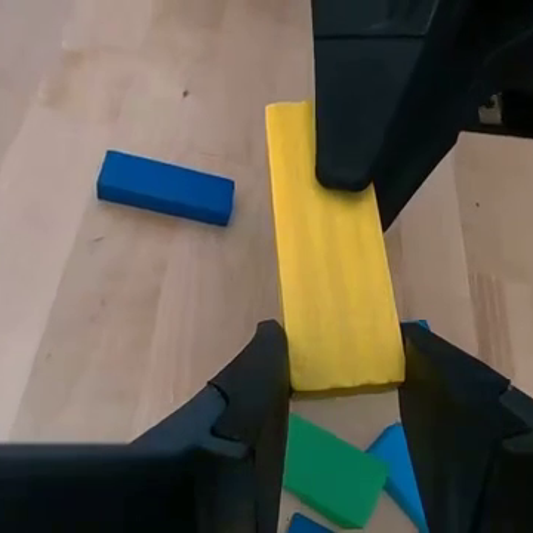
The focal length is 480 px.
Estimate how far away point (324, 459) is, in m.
0.217
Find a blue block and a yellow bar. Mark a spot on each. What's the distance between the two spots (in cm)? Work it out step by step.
Blue block: at (145, 184), depth ≈ 25.5 cm
Yellow bar: at (339, 313), depth ≈ 9.8 cm
Gap in the image plane ≈ 10.3 cm
Depth gap = 25.5 - 9.8 = 15.7 cm
Distance = sqrt(gap in the image plane^2 + depth gap^2) = sqrt(10.3^2 + 15.7^2) = 18.8 cm
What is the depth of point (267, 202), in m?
0.291
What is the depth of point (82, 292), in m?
0.232
